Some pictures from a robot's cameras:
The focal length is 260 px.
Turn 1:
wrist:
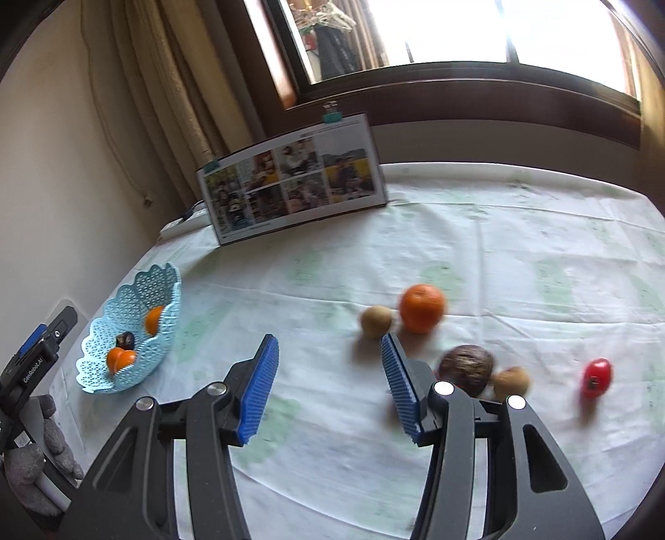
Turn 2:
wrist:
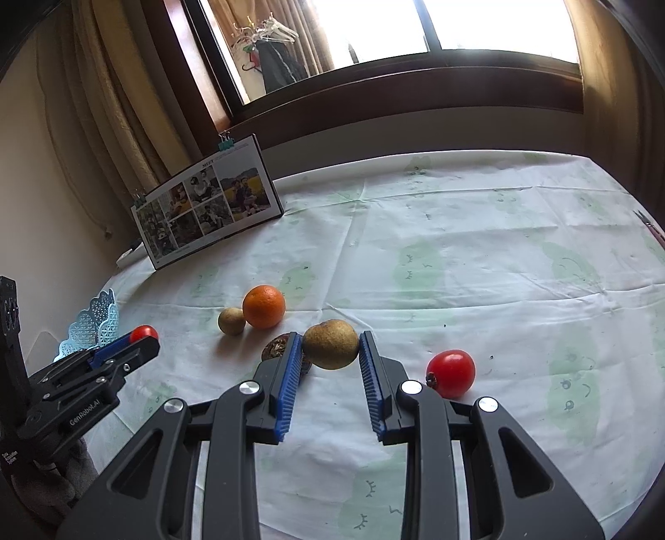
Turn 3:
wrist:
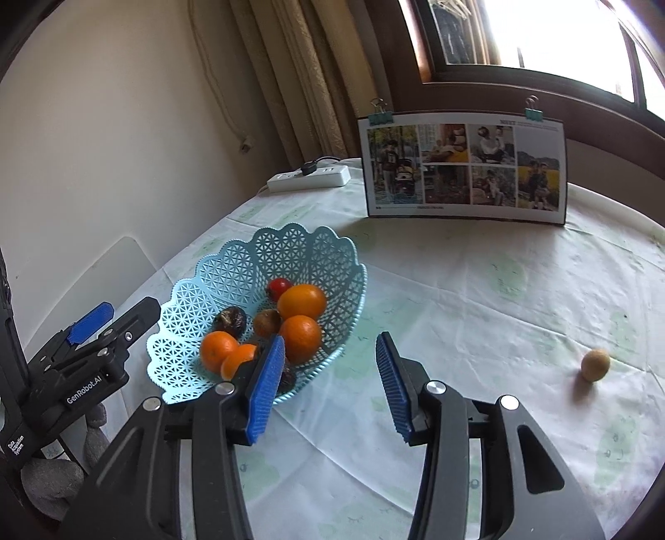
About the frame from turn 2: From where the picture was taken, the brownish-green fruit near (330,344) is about 113mm away.
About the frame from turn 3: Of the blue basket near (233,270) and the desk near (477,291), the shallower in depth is the desk.
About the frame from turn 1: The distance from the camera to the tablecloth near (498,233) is 245mm.
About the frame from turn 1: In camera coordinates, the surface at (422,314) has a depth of 176mm.
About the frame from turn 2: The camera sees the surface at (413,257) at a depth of 227mm.
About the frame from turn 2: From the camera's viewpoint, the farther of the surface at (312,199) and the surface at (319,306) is the surface at (312,199).
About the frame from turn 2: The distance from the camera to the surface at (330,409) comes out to 147mm.
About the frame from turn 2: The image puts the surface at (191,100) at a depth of 622mm.
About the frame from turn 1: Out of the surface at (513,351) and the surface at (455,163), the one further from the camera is the surface at (455,163).
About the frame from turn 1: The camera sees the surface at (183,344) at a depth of 255mm.
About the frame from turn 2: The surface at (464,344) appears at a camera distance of 149mm.
